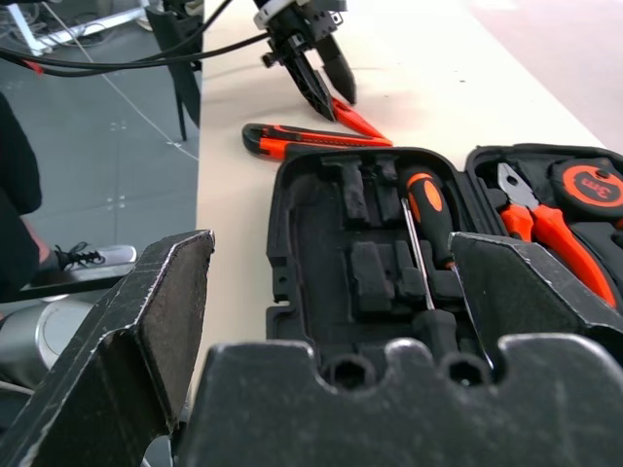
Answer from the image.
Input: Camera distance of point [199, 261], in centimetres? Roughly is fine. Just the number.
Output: 9
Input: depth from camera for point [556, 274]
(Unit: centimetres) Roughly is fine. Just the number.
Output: 7
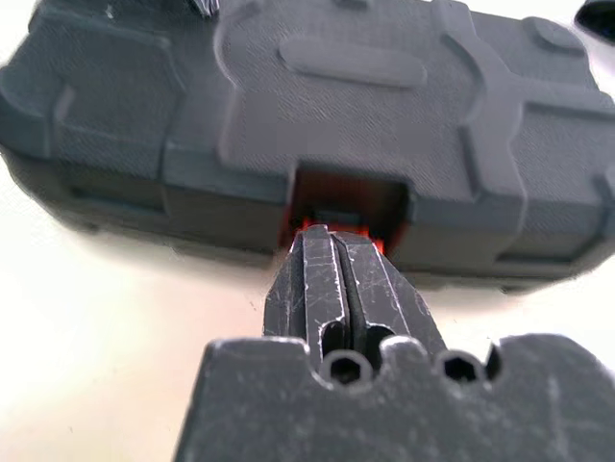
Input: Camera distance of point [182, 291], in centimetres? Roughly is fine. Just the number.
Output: 15
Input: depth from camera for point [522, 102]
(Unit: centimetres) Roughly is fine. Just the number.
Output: 13
